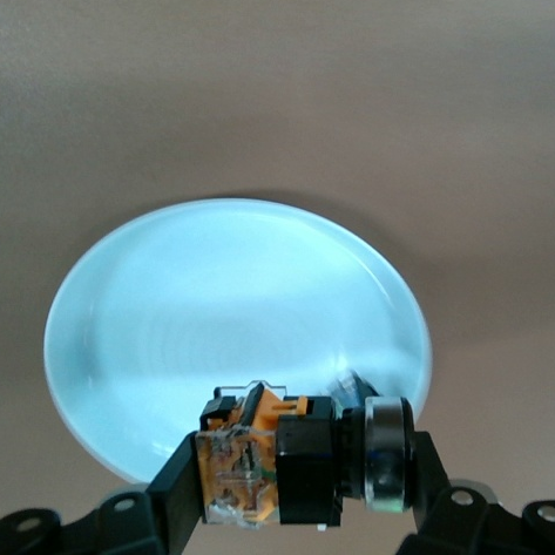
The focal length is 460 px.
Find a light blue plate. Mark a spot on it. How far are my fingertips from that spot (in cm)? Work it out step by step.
Where the fingertips would meet: pixel (309, 450), depth ≈ 16.4 cm
Light blue plate: pixel (205, 296), depth ≈ 22.7 cm
Forward = object depth - fingertip depth = 22.7 - 16.4 = 6.3 cm
Right of the fingertips ≈ -5.6 cm
Down from the fingertips ≈ -5.3 cm
Distance = √(forward² + right² + down²) = √(6.3² + (-5.6)² + (-5.3)²) = 10.0 cm
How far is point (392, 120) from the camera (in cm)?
19.9
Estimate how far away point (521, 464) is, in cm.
30.3
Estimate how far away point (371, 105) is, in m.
0.195
